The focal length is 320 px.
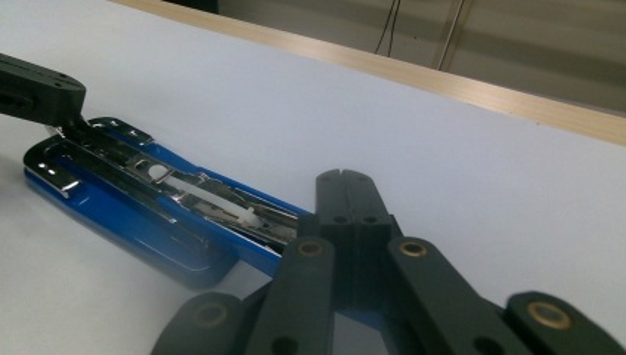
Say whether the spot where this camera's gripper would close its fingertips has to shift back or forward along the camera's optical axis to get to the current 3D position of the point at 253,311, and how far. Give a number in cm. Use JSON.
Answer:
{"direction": "back", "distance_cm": 5.8}

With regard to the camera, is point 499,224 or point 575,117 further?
point 575,117

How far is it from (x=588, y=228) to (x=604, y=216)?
17 mm

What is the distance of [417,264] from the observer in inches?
2.43

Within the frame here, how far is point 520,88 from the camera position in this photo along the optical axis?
4.060 ft

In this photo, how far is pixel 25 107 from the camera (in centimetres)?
15.0

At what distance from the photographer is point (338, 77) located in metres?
0.287

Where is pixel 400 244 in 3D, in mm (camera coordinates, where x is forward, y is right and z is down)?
(69, 19, 15)

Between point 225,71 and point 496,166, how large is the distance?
228 mm

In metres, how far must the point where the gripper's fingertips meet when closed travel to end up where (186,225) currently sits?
0.067

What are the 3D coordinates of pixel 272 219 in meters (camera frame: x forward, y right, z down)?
(0.125, -0.016, 0.017)

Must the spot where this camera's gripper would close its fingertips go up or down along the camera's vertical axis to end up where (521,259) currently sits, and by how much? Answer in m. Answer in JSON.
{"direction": "down", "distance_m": 0.034}

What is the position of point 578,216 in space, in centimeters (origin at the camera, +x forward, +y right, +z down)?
(17.9, 15.0, 2.2)

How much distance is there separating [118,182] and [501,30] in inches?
54.25

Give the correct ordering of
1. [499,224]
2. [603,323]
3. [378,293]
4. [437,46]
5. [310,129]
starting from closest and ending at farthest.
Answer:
[378,293], [603,323], [499,224], [310,129], [437,46]

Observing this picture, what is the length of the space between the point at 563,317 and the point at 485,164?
0.584ft

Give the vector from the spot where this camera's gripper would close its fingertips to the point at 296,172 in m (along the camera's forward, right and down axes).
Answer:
(0.083, -0.019, -0.009)

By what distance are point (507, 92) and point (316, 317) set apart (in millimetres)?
365

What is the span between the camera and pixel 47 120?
0.158 meters

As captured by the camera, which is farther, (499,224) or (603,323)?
(499,224)

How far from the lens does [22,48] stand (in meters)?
0.295

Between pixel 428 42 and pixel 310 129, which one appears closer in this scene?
pixel 310 129

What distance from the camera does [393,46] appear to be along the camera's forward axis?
52.14 inches

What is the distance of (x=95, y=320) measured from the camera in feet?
0.411

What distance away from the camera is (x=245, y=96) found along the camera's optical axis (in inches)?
10.02

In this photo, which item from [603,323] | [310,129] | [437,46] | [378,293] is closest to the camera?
[378,293]

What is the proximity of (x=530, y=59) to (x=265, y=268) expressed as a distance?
141.7 centimetres
